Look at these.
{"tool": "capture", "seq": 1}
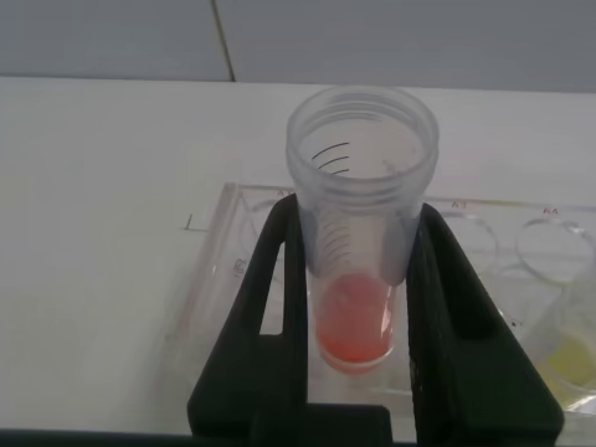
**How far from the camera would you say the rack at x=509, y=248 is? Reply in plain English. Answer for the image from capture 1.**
Measured from the camera, the rack at x=509, y=248 is 23 cm away.

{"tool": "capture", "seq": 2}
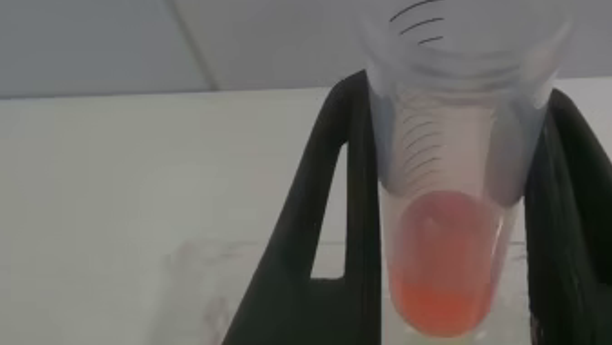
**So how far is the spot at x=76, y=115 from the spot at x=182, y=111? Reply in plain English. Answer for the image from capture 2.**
The actual distance between the spot at x=76, y=115 and the spot at x=182, y=111 is close to 9 cm.

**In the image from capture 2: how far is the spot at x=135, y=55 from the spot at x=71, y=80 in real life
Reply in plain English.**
The distance separating the spot at x=71, y=80 and the spot at x=135, y=55 is roughly 7 cm.

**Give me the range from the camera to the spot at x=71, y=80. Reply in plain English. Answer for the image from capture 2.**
Looking through the camera, the spot at x=71, y=80 is about 50 cm away.

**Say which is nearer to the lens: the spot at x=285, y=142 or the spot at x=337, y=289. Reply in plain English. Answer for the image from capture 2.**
Weighing the spot at x=285, y=142 against the spot at x=337, y=289 for camera distance, the nearer is the spot at x=337, y=289.

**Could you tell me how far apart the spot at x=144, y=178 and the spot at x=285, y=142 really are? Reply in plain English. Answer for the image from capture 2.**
The straight-line distance between the spot at x=144, y=178 and the spot at x=285, y=142 is 11 cm.

